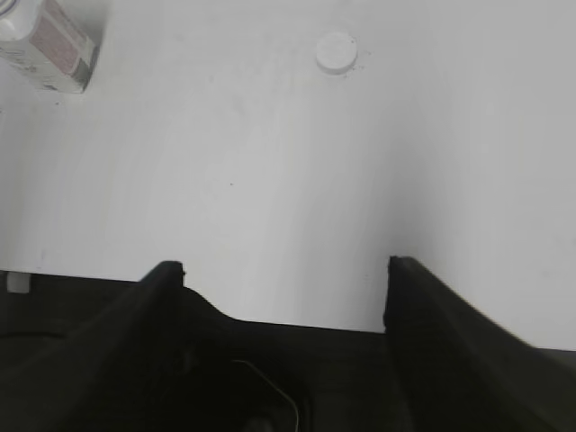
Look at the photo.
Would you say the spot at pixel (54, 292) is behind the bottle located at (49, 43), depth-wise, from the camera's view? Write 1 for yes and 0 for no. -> 1
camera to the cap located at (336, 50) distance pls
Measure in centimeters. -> Approximately 42.1 cm.
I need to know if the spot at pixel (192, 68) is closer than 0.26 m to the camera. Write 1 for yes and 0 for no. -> 0
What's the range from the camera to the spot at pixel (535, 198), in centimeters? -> Approximately 38.0 cm.
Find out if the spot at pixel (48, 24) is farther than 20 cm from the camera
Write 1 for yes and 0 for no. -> 1
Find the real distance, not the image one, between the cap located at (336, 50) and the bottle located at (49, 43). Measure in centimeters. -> Around 25.0 cm.
